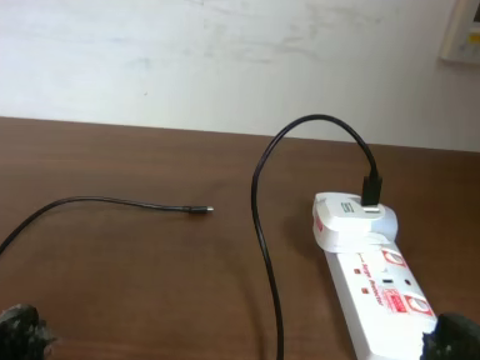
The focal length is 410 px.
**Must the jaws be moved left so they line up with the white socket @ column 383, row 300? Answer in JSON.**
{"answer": false}

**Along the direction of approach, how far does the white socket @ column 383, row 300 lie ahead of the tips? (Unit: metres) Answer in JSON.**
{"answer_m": 0.173}

